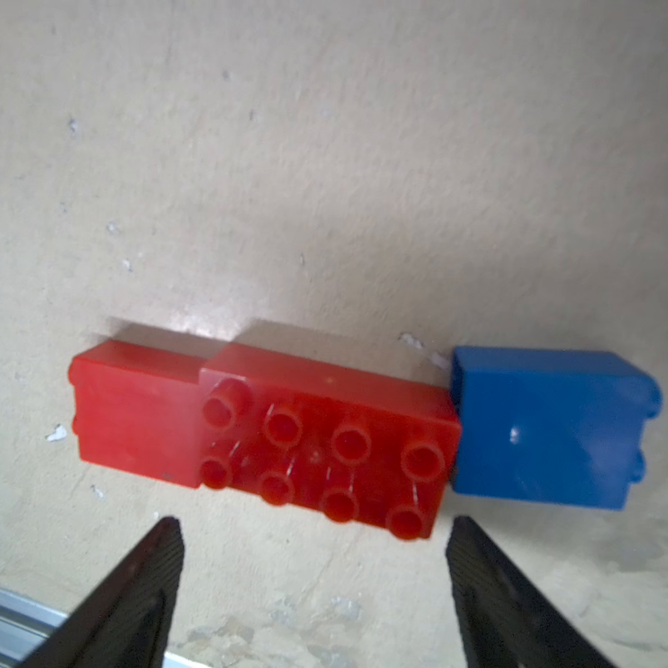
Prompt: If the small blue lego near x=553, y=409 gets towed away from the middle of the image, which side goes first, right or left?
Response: right

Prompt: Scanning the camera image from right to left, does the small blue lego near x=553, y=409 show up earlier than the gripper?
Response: yes

